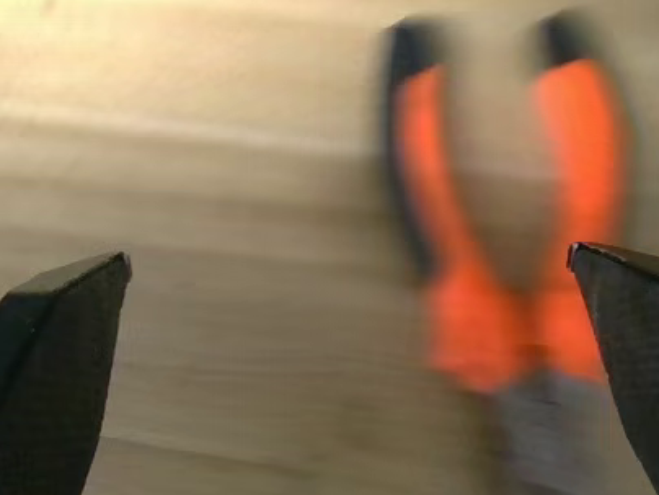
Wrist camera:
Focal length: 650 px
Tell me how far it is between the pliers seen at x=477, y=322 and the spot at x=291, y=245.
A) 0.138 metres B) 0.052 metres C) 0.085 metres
B
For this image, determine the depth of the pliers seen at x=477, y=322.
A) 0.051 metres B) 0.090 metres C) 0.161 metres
C
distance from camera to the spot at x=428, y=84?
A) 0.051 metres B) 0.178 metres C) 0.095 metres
B
